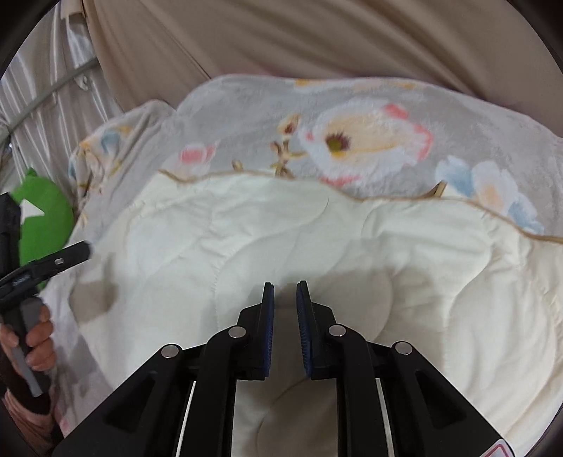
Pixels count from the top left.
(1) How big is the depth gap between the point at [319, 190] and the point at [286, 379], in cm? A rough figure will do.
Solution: Estimated 9cm.
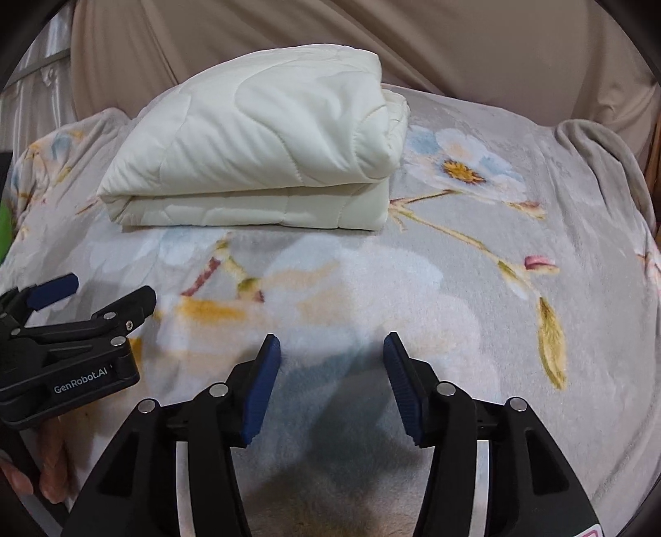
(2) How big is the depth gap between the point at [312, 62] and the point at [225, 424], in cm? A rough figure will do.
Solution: Estimated 7cm.
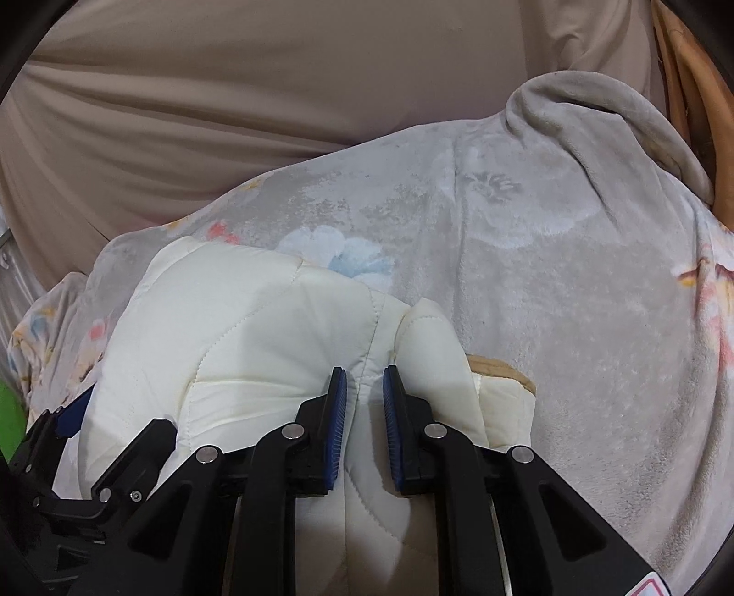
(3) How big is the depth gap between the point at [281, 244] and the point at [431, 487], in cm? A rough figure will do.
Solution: Estimated 22cm.
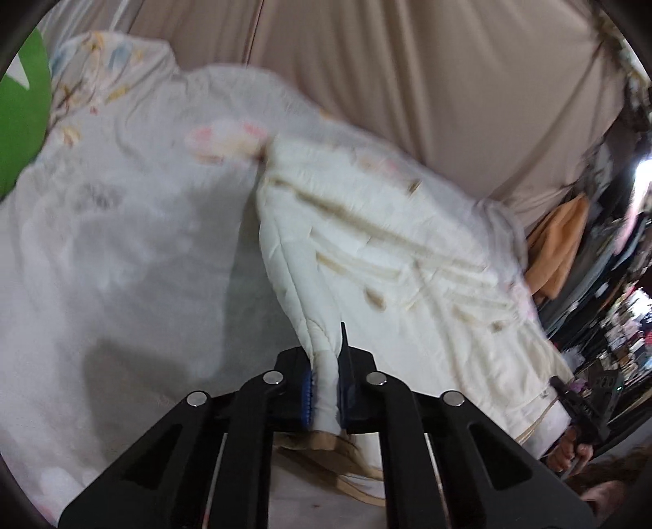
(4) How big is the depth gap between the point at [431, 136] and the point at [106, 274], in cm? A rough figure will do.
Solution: Estimated 48cm.
